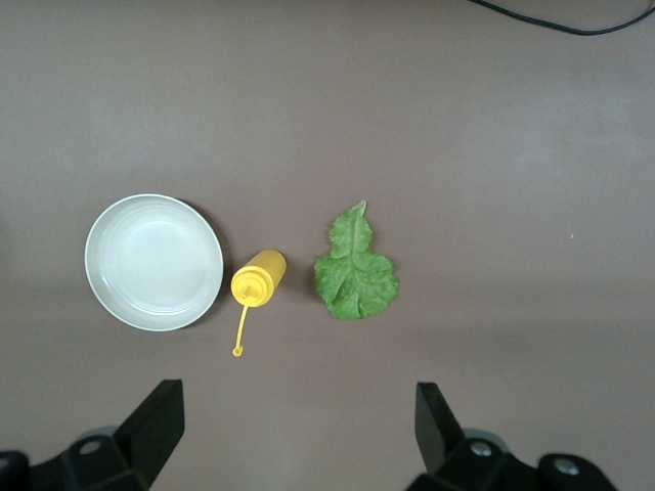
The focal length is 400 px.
measured depth of the leaf at (x=355, y=278): 56.5 centimeters.
object width the white plate at (x=154, y=256): 19.7 centimeters.
nearest to cam (the yellow squeeze bottle at (x=256, y=281)|the white plate at (x=154, y=256)): The yellow squeeze bottle.
